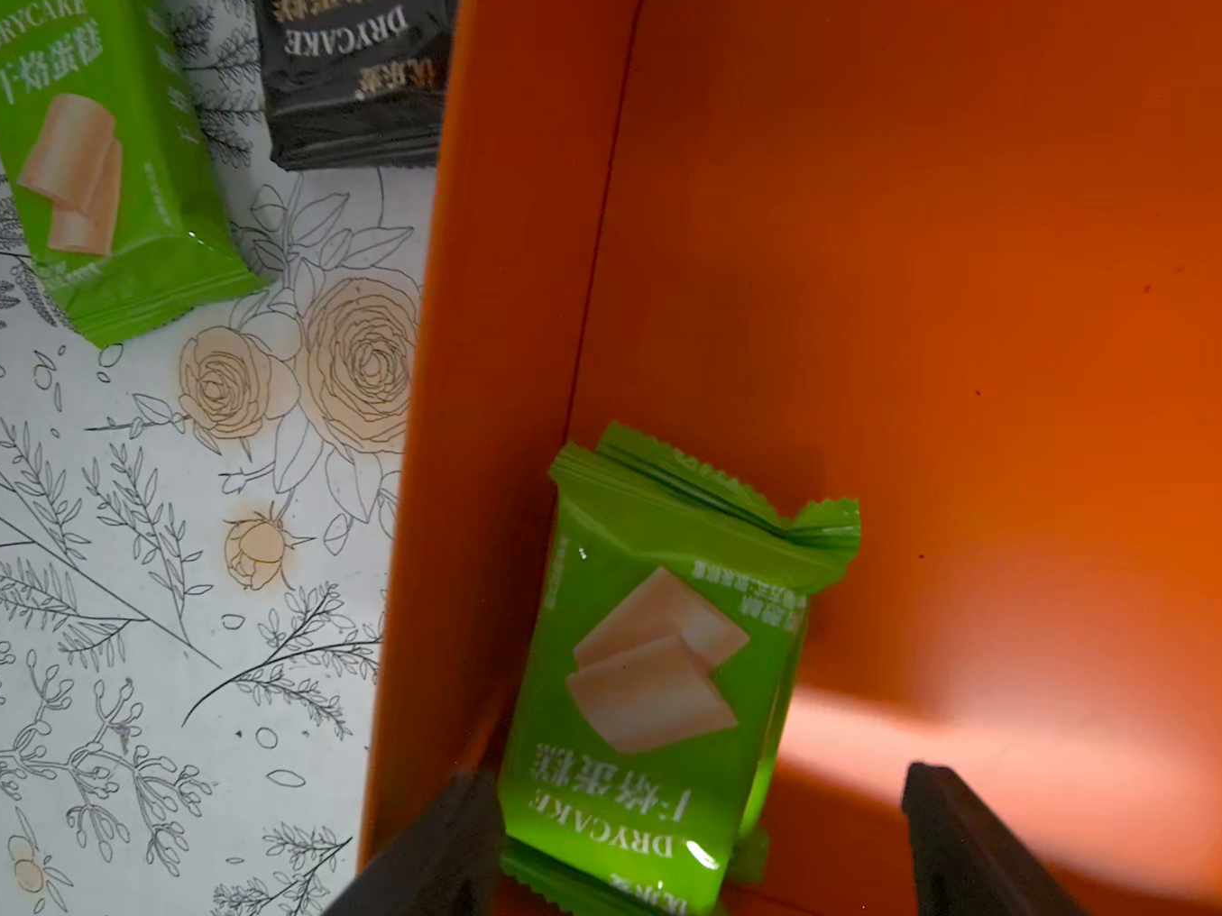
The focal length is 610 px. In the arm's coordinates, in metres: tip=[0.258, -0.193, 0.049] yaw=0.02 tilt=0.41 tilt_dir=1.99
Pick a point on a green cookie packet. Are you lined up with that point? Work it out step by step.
Green cookie packet: at (683, 576)
Going straight down, the gripper lands at: (701, 761)
Gap right in the image ≈ -0.002 m
Gap up in the image ≈ 0.030 m
Image right, in the arm's axes = (cos(yaw), sin(yaw)) = (cos(0.02), sin(0.02)) = (1.000, 0.020)
Image up, in the arm's axes = (-sin(yaw), cos(yaw)) = (-0.020, 1.000)
Move = gap right * image right + gap up * image up = -0.002 * (1.000, 0.020) + 0.030 * (-0.020, 1.000) = (-0.003, 0.030) m
Goal = tip + move = (0.258, -0.193) + (-0.003, 0.030) = (0.255, -0.163) m
Length of the move = sqrt((-0.003)^2 + 0.030^2) = 0.030 m
Lined up (within 0.02 m)? 0.030 >= 0.02, so no
